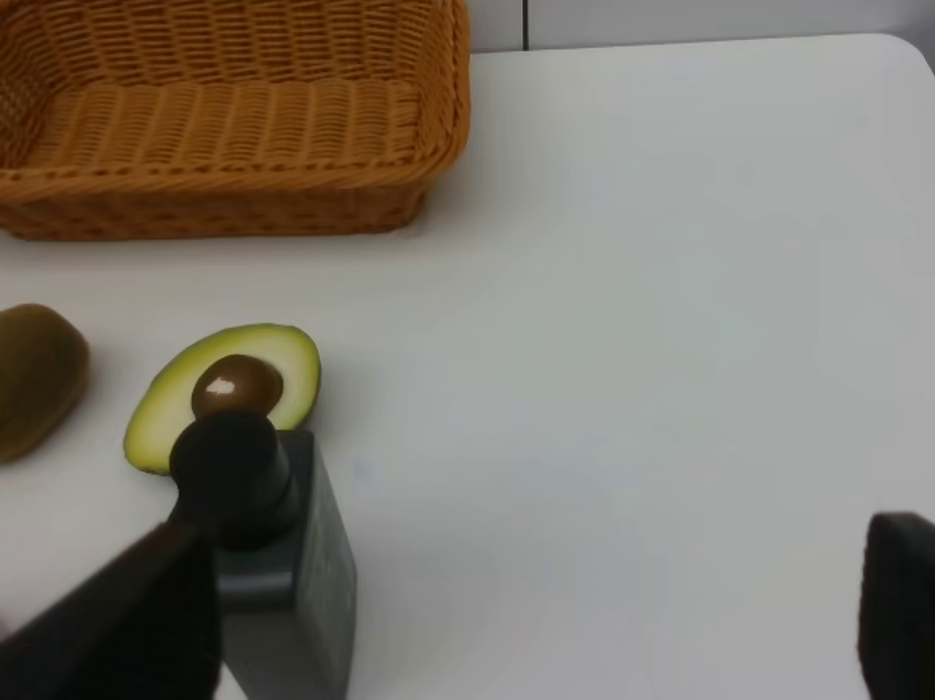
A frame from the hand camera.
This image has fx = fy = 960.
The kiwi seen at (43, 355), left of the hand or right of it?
Left, no doubt.

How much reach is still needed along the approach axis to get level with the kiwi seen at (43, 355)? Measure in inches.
Around 12.7 inches to go.

